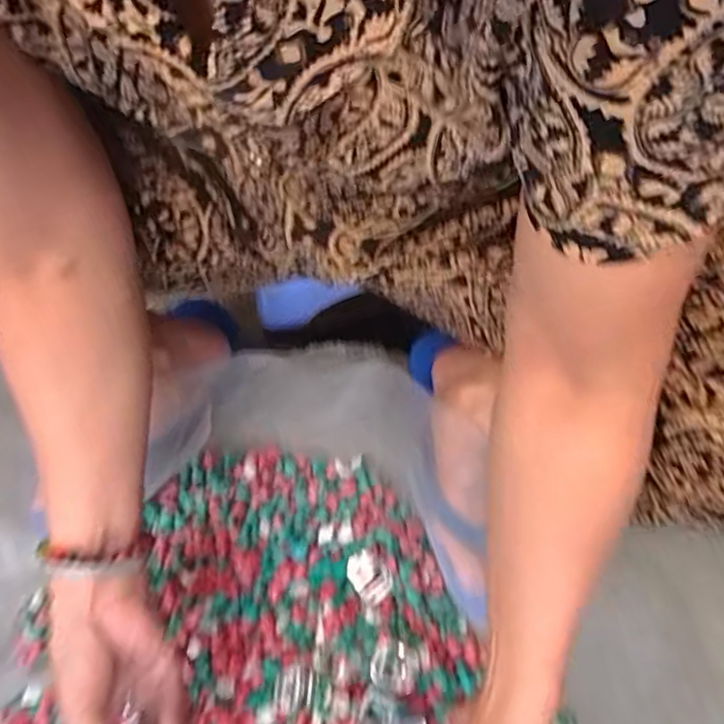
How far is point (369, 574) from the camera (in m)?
0.515
